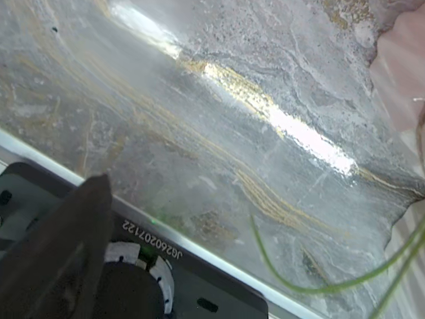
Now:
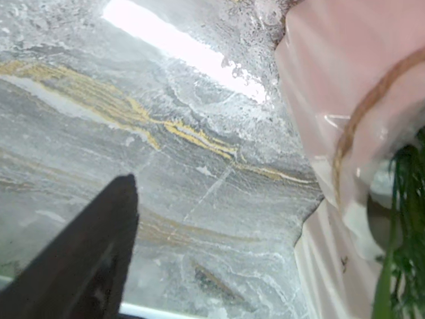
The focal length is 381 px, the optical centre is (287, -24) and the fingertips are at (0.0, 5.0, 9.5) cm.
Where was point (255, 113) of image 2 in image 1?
[353, 118]
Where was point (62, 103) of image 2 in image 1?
[225, 94]
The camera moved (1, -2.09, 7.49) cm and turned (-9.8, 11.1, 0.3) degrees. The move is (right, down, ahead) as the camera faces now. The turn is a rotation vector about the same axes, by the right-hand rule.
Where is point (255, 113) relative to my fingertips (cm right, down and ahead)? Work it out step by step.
In image 1: (353, 118)
Lens distortion: small
With the camera's turn undone = (353, 118) rotated by (9.8, -11.1, -0.3) degrees = (278, 46)
Shift in y = 46 - 113 = -67 px
Pixels from centre = 46 - (-24) = 70 px
Depth = (focal length · move down - pixels from centre · move ahead) / shift = (381 · (-2.09) - 70 · 7.49) / (-67) = (-796.29 - 524.3) / (-67) = -1320.59 / (-67) = 19.7 cm
Right of the camera ≈ -1.7 cm
Down from the camera ≈ 6.7 cm
From the fingertips = (right, down, depth) - fingertips = (-1.7, 6.7, 19.7) - (0.0, 5.0, 9.5) = (-1.7, 1.7, 10.2) cm
Between the fingers? no
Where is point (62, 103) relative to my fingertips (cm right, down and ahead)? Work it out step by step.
In image 1: (225, 94)
Lens distortion: small
With the camera's turn undone = (225, 94) rotated by (9.8, -11.1, -0.3) degrees = (150, 30)
Shift in x = 150 - 62 = 88 px
Pixels from centre = 150 - 287 = -137 px
Depth = (focal length · move right - pixels from centre · move ahead) / shift = (381 · 1 - (-137) · 7.49) / 88 = (381 - (-1026.13)) / 88 = 1407.13 / 88 = 16.0 cm
Right of the camera ≈ -9.5 cm
Down from the camera ≈ 5.0 cm
From the fingertips = (right, down, depth) - fingertips = (-9.5, 5.0, 16.0) - (0.0, 5.0, 9.5) = (-9.5, 0.0, 6.5) cm
Between the fingers? no
